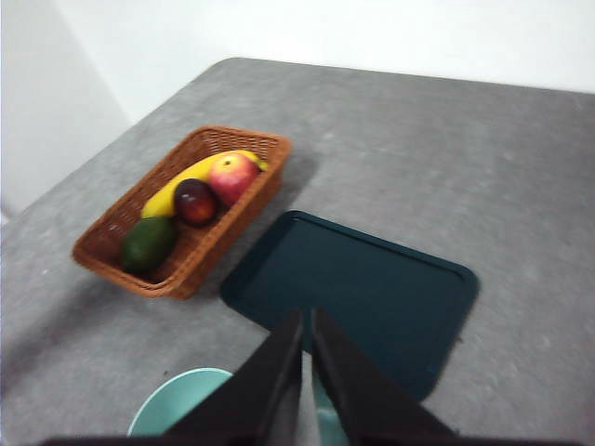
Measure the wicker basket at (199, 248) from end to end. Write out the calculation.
Physical span: about 29.7 cm
Endpoints: (118, 283), (268, 133)
Apparent span = sqrt((268 - 118)^2 + (283 - 133)^2) = 212 px
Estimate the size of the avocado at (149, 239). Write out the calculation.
Physical span: about 7.3 cm
Endpoints: (149, 217), (149, 269)
Apparent span = 269 - 217 = 52 px
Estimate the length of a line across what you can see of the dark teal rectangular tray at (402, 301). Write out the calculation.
Physical span: about 27.3 cm
Endpoints: (255, 245), (455, 340)
Apparent span = sqrt((455 - 255)^2 + (340 - 245)^2) = 221 px
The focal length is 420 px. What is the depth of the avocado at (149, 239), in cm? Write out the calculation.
Depth = focal length * physical span / apparent span = 420 * 7.3 / 52 = 59.0 cm
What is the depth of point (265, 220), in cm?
60.1
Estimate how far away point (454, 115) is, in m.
0.672
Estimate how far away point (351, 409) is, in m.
0.072
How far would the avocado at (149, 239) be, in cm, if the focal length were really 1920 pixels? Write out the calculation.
Depth = focal length * physical span / apparent span = 1920 * 7.3 / 52 = 269.5 cm
